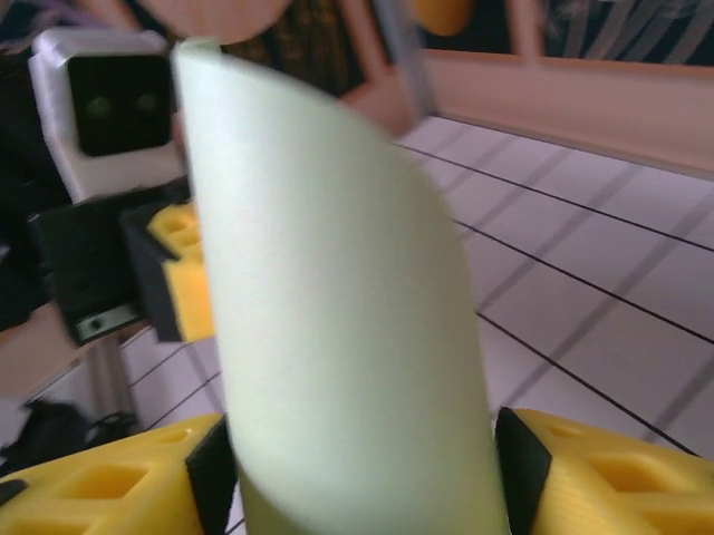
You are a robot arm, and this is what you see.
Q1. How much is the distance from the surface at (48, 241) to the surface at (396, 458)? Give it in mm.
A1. 172 millimeters

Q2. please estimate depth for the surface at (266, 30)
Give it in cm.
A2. 68.7 centimeters

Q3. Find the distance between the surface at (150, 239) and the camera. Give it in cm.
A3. 16.6 centimeters

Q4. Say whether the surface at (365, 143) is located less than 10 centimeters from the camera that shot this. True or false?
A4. true

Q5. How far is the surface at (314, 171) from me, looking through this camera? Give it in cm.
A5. 6.8 centimeters

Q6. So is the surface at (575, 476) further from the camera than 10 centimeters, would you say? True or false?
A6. false

